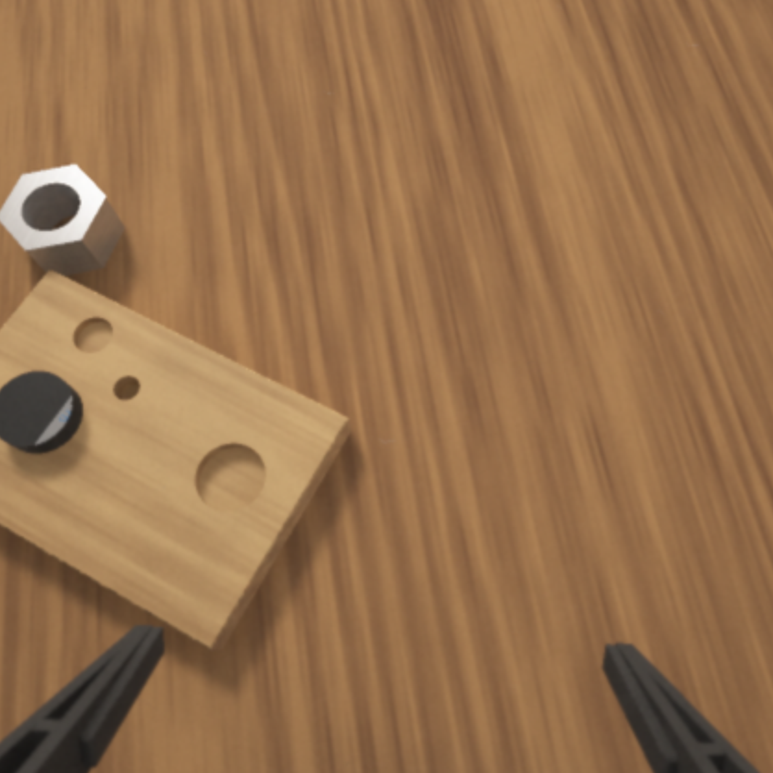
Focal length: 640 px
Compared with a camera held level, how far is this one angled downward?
approximately 66 degrees
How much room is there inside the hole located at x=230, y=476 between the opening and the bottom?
approximately 4 millimeters
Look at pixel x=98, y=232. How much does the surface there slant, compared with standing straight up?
approximately 1 degree
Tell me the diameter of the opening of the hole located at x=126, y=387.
approximately 9 millimeters
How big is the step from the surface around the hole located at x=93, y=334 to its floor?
approximately 3 millimeters
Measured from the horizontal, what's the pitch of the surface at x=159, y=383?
approximately 0 degrees
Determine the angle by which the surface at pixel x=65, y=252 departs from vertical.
approximately 2 degrees
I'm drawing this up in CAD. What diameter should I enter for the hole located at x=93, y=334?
approximately 13 millimeters
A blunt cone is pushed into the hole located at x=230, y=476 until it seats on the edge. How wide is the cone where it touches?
approximately 22 millimeters
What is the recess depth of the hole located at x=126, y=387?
approximately 7 millimeters
